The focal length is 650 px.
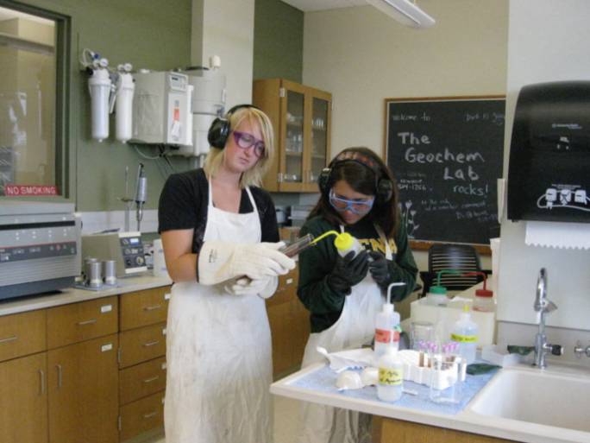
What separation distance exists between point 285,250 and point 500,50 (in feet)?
13.0

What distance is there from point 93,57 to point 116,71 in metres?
0.16

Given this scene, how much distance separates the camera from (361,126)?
5.87 metres

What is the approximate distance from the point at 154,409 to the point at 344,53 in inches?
147

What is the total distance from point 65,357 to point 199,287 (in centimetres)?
115

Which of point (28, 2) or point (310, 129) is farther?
point (310, 129)

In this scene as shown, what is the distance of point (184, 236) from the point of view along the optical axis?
82.4 inches

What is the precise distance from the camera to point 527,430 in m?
1.39

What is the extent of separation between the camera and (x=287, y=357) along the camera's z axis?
4758mm

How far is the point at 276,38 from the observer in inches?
225

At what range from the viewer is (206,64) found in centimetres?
458

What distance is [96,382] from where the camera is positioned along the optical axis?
3.13m

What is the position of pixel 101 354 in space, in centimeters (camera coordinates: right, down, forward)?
(-94, 65, 315)

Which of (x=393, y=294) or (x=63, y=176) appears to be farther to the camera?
(x=63, y=176)

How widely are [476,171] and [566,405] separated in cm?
377

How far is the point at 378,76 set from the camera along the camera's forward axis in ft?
19.0

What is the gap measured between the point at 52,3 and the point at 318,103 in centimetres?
275

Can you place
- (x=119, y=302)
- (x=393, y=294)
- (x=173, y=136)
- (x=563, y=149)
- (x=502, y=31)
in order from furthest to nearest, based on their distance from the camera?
(x=502, y=31) > (x=173, y=136) > (x=119, y=302) > (x=393, y=294) > (x=563, y=149)

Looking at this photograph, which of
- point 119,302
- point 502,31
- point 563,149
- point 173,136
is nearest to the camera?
point 563,149

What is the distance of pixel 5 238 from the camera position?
2.74 meters

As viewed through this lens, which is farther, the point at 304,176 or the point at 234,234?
the point at 304,176

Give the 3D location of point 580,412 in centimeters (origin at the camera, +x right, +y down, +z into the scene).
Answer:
(80, 54, 182)

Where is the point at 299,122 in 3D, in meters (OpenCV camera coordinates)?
(0.04, -0.85, 5.55)
